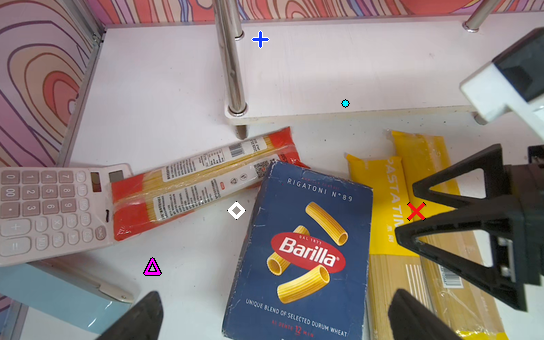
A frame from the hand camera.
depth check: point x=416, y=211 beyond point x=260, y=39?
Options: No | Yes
No
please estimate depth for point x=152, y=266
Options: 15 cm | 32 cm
32 cm
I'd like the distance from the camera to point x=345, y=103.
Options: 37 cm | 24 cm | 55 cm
37 cm
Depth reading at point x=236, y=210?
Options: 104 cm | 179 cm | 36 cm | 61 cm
36 cm
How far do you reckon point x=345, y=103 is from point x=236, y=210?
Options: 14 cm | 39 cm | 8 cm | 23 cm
23 cm
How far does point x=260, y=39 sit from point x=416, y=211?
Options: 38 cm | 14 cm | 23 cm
38 cm
